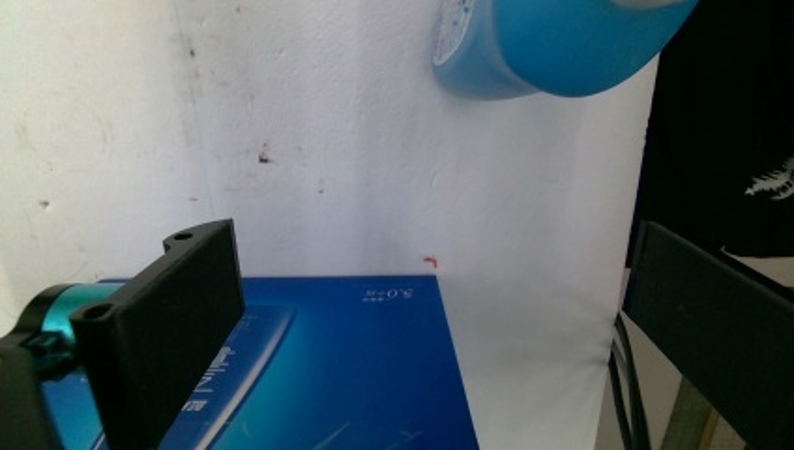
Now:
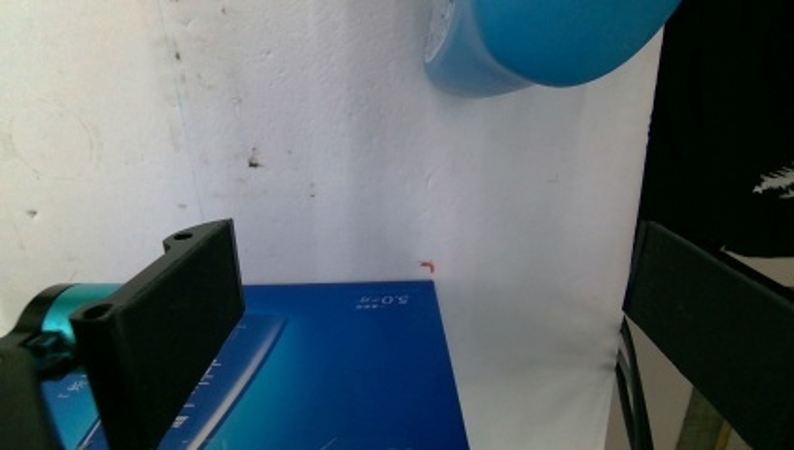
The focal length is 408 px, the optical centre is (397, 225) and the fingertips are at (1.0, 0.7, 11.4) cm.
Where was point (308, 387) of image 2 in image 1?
[319, 375]
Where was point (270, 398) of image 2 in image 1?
[285, 385]
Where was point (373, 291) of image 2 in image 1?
[378, 285]
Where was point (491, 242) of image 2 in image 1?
[493, 239]
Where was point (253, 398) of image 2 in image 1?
[269, 384]
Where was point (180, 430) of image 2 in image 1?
[201, 412]
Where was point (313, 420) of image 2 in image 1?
[326, 406]
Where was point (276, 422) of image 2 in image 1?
[291, 407]
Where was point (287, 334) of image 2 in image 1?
[297, 326]
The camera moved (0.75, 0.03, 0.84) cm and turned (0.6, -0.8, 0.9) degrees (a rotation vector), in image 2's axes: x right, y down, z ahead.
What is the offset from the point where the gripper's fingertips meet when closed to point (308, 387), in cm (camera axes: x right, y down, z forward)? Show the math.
Match in image 1: (319, 375)
Lens distortion: small
Corrected for the turn = (319, 375) rotated by (-0.6, 0.8, -0.9) degrees = (327, 381)
Disparity in x = 327 − 308 = 19 px
Pixels from centre = 327 − 397 = -70 px
Depth = (focal length × move right − pixels from centre × move ahead) ÷ disparity = (408 × 0.75 − (-70) × 0.84) ÷ 19 = (306 − (-58.8)) ÷ 19 = 364.8 ÷ 19 = 19.2 cm
Right of the camera = (x − centre x) × depth ÷ focal length = (308 − 397) × 19.2 ÷ 408 = -4.2 cm
Down from the camera = (y − centre y) × depth ÷ focal length = (387 − 225) × 19.2 ÷ 408 = 7.6 cm
Offset = (right, down, depth) − fingertips = (-4.2, 7.6, 19.2) − (1.0, 0.7, 11.4) = (-5.2, 6.9, 7.8) cm
Between the fingers? no
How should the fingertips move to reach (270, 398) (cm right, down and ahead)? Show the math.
Match in image 1: (285, 385)
Lens distortion: small
Corrected for the turn = (285, 385) rotated by (-0.6, 0.8, -0.9) degrees = (293, 391)
Disparity in x = 293 − 270 = 23 px
Pixels from centre = 293 − 397 = -104 px
Depth = (focal length × move right − pixels from centre × move ahead) ÷ disparity = (408 × 0.75 − (-104) × 0.84) ÷ 23 = (306 − (-87.36)) ÷ 23 = 393.36 ÷ 23 = 17.1 cm
Right of the camera = (x − centre x) × depth ÷ focal length = (270 − 397) × 17.1 ÷ 408 = -5.3 cm
Down from the camera = (y − centre y) × depth ÷ focal length = (398 − 225) × 17.1 ÷ 408 = 7.3 cm
Offset = (right, down, depth) − fingertips = (-5.3, 7.3, 17.1) − (1.0, 0.7, 11.4) = (-6.3, 6.6, 5.7) cm
Between the fingers? no
